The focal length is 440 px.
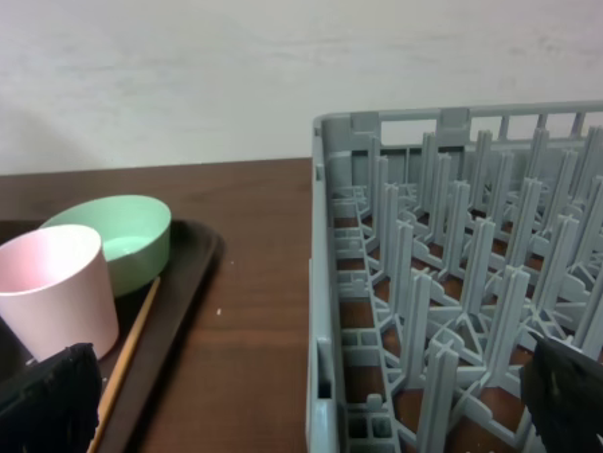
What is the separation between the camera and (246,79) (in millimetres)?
568

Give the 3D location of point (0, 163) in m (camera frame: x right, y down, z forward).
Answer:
(-0.439, -0.092, 0.633)

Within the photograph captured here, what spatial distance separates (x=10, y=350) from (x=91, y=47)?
0.39 metres

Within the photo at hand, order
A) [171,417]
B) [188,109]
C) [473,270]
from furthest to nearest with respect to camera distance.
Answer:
[188,109]
[473,270]
[171,417]

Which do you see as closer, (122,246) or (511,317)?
(511,317)

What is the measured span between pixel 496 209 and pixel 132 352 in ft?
1.12

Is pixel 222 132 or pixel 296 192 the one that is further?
pixel 222 132

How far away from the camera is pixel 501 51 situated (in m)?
0.55

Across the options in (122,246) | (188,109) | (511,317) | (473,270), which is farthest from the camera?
(188,109)

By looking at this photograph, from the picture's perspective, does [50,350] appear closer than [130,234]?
Yes

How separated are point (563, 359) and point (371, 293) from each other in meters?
0.28

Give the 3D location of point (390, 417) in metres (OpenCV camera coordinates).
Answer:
(0.052, 0.112, 0.255)

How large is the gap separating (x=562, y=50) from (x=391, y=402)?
20.34 inches

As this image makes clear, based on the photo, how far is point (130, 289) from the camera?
36.3 centimetres

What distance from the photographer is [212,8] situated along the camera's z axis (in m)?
0.53

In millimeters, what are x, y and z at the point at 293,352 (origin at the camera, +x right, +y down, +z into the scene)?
(-6, 90, 314)

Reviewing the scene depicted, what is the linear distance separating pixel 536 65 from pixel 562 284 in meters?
0.35

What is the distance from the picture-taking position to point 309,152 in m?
0.62

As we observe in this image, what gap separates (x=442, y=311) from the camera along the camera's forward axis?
1.041ft

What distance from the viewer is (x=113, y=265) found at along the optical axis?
1.111 ft

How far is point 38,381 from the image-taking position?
78 mm

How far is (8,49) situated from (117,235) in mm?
322

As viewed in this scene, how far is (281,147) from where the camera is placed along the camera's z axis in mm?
615
